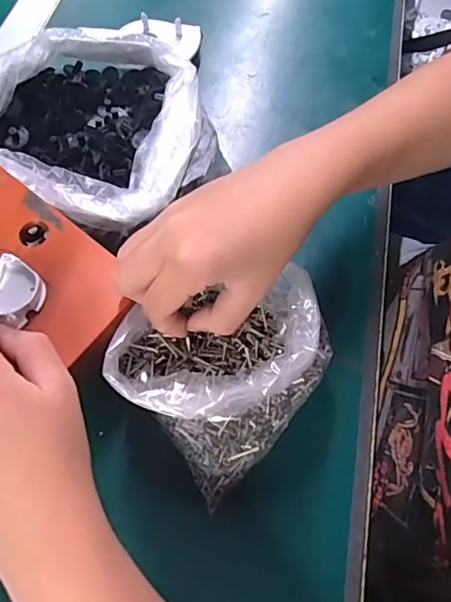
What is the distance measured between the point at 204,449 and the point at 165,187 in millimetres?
169

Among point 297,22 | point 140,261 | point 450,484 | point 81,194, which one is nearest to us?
point 450,484

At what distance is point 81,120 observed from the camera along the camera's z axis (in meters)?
0.42

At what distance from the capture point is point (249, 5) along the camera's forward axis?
1.565 ft

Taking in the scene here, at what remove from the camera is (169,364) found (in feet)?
1.02

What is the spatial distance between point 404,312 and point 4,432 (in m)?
0.27

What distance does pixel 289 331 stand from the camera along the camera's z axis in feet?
0.95

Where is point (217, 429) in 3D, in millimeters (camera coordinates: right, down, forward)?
(-4, 67, 300)

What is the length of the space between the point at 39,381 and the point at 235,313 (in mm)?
103

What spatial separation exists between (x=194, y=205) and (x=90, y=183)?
0.369 ft

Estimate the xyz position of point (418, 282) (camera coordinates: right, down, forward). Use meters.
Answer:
(0.140, -0.016, 0.368)

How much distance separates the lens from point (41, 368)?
271 millimetres

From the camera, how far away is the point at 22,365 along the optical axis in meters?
0.27

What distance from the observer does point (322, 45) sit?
0.45 m

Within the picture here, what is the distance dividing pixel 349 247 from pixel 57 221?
21.7 cm

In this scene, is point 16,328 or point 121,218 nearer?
point 16,328

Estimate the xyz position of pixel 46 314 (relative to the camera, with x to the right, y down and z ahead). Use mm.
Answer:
(-102, 5, 301)

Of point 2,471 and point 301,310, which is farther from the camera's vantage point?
point 301,310

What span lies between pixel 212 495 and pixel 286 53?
1.231 ft

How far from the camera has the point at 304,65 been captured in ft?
1.47

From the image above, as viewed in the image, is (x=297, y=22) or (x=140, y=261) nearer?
(x=140, y=261)

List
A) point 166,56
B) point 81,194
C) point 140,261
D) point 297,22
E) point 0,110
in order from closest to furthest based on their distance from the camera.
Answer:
point 140,261 < point 81,194 < point 0,110 < point 166,56 < point 297,22

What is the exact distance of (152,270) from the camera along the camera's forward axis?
273mm
